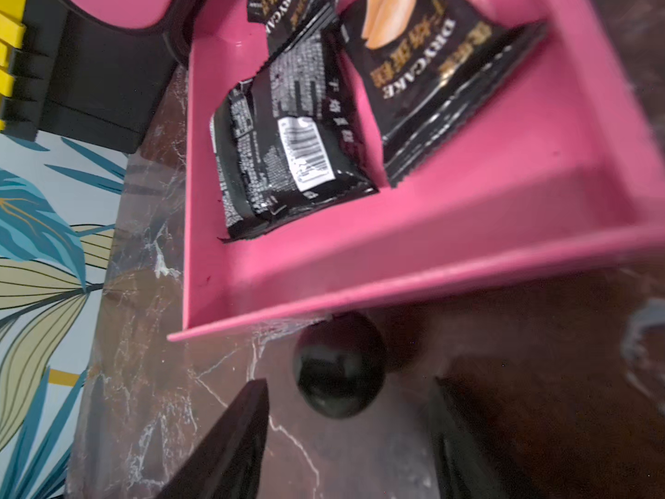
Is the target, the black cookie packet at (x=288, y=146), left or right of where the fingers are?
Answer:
left
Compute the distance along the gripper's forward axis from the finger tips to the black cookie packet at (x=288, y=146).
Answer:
about 5.4cm
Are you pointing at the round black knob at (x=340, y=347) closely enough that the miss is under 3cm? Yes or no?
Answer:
yes
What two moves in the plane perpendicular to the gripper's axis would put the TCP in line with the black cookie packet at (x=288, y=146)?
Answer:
left: 2.3cm, up: 5.8cm
